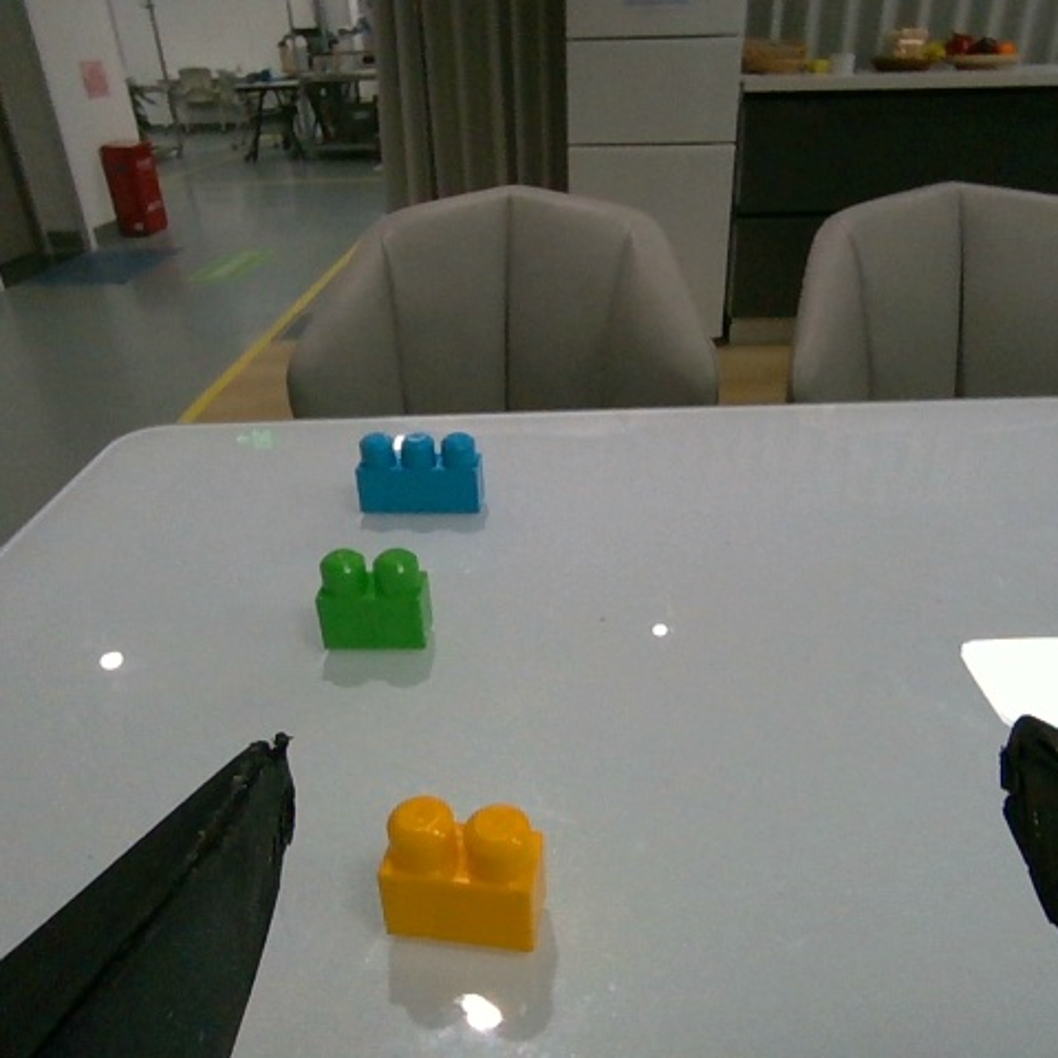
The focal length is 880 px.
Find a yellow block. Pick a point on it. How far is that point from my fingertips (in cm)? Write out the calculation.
Where the fingertips would meet: pixel (619, 727), depth ≈ 10.2 cm
Yellow block: pixel (466, 882), depth ≈ 34.9 cm
Ahead = object depth - fingertip depth = 34.9 - 10.2 = 24.7 cm
Right of the fingertips ≈ -3.9 cm
Down from the fingertips ≈ 11.4 cm
Distance = √(ahead² + right² + down²) = √(24.7² + (-3.9)² + 11.4²) = 27.5 cm
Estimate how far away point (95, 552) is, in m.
0.673
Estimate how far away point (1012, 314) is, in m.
1.025
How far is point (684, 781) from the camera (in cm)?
44.6
